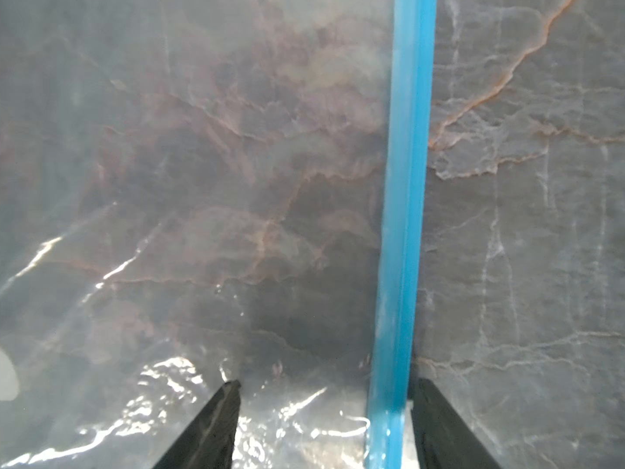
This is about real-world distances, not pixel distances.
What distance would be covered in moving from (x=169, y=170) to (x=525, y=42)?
0.117 meters

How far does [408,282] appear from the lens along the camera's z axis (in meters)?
0.095

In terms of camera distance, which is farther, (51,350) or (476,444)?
(51,350)

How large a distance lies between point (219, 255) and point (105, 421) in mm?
69

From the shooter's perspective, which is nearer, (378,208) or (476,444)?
(476,444)

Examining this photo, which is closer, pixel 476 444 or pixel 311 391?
pixel 476 444

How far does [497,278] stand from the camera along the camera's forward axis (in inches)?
3.66

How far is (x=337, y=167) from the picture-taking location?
0.093 m

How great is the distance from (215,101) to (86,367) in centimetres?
9.5

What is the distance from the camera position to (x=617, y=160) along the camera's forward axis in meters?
0.088

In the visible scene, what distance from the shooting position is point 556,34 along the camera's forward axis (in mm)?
86

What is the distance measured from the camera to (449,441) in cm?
6.8

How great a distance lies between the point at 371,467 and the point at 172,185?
11.2 centimetres

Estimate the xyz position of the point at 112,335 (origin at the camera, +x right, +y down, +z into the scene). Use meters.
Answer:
(-0.068, 0.032, 0.102)

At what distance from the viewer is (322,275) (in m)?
0.096

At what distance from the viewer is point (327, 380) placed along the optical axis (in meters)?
0.099

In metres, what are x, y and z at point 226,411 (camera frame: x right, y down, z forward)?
(-0.025, 0.049, 0.087)

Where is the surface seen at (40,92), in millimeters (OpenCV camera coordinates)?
(-86, -42, 97)

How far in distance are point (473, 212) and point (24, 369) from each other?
6.29 inches

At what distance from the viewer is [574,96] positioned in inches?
3.42

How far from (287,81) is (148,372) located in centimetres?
10.2
